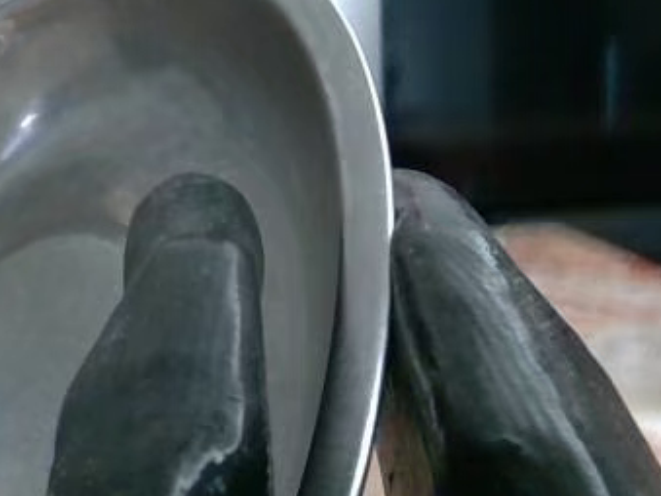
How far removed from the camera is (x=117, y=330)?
0.213 feet

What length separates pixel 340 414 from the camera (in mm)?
69

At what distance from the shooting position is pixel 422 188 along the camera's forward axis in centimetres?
8.8

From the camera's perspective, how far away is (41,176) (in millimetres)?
177

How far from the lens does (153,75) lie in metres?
0.154

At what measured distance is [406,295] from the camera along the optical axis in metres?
0.072

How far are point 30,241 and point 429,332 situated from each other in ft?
0.437

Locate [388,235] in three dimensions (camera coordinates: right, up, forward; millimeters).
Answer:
(6, 1, 79)

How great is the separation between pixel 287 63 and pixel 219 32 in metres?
0.028

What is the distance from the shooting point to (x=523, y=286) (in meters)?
0.073

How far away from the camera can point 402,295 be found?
0.073 metres

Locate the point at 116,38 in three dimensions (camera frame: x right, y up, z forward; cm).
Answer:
(-4.5, 4.4, 15.9)

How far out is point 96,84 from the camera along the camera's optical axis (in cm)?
16.6

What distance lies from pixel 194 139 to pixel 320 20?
0.152 feet

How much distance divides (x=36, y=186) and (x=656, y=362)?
50.2cm

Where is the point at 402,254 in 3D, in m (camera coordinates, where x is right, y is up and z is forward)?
(0.007, -0.001, 0.077)
